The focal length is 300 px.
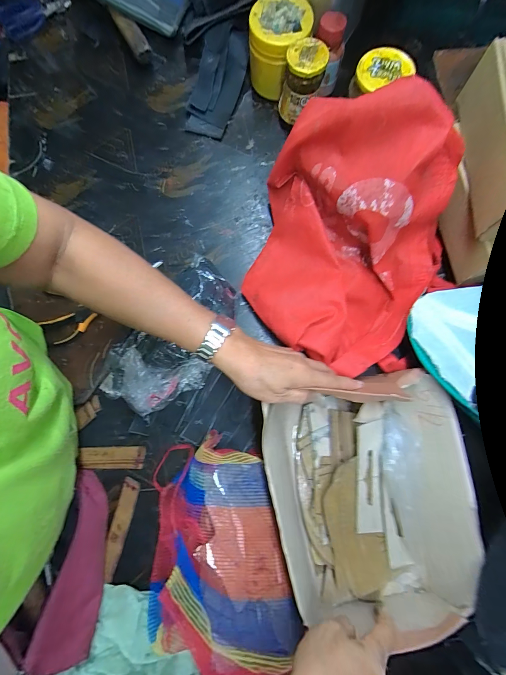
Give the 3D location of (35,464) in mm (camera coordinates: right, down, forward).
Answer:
(-171, 99, 236)

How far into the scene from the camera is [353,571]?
359 mm

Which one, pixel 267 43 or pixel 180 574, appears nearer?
pixel 180 574

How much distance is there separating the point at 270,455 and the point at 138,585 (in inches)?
10.03

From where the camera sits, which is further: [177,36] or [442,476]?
[177,36]

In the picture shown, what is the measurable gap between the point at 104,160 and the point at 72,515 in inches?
21.51

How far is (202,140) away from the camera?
0.516 m

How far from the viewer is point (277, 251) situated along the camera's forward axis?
0.448 metres

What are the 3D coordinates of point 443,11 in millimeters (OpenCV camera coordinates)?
(298, -510, 472)

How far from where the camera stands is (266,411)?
341 millimetres

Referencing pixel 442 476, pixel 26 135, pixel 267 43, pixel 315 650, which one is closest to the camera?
pixel 315 650

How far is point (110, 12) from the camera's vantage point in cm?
54.4

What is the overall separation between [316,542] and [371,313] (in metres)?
0.307

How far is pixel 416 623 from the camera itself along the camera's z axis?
1.081ft

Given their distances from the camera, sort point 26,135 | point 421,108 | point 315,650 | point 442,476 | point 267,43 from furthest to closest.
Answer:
point 26,135
point 267,43
point 442,476
point 421,108
point 315,650

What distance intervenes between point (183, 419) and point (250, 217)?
13.02 inches

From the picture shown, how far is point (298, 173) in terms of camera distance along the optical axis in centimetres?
41.1

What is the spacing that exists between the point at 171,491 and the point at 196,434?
7.6cm

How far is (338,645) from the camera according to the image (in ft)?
0.869

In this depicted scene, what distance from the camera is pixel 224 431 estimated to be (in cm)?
42.1

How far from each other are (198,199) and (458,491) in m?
0.545

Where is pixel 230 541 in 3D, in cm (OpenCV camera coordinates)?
(-2.6, 23.2, 34.3)

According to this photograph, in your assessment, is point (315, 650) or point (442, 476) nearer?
point (315, 650)
